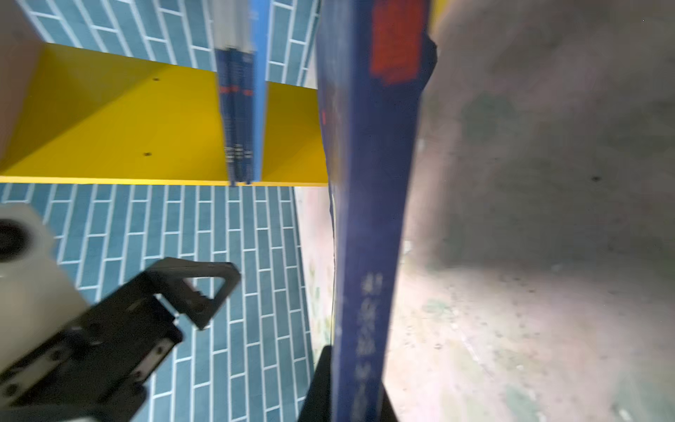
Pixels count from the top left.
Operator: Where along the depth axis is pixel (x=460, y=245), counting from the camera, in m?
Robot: 0.185 metres.
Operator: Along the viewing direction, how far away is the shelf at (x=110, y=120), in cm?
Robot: 31.9 centimetres.
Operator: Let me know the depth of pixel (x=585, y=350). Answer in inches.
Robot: 4.7 inches.
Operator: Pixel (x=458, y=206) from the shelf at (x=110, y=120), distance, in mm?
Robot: 440 millimetres.
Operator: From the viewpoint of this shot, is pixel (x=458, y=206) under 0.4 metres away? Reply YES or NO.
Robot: YES.
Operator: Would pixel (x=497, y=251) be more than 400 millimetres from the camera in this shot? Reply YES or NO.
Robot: NO.
